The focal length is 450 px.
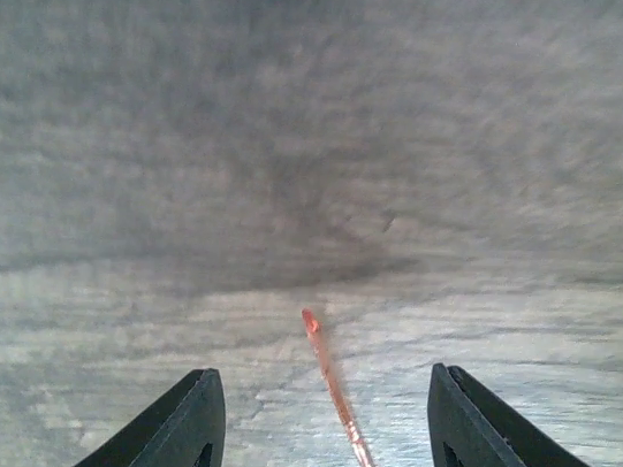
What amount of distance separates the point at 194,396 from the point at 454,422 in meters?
0.046

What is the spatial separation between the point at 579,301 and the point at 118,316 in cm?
15.1

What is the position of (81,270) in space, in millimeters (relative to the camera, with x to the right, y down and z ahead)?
(-77, 13, 153)

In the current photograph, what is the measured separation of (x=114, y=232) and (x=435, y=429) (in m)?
0.117

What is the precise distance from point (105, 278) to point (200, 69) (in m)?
0.077

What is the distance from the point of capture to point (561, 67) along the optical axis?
140 millimetres

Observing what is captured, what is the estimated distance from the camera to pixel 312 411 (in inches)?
5.84

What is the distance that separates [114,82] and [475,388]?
14.2cm

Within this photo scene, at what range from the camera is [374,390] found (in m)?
0.147

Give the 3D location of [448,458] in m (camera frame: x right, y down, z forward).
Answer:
(0.025, 0.042, 0.083)

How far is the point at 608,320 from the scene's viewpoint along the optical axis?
0.141 m

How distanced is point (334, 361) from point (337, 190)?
2.20 inches

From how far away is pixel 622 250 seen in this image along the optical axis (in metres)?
0.140

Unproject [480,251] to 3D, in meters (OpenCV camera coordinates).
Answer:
(0.054, 0.006, 0.143)

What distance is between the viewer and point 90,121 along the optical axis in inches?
5.98

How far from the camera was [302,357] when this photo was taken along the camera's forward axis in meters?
0.148

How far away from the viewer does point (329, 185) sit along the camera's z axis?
14.6cm

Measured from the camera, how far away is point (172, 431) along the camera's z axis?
67mm
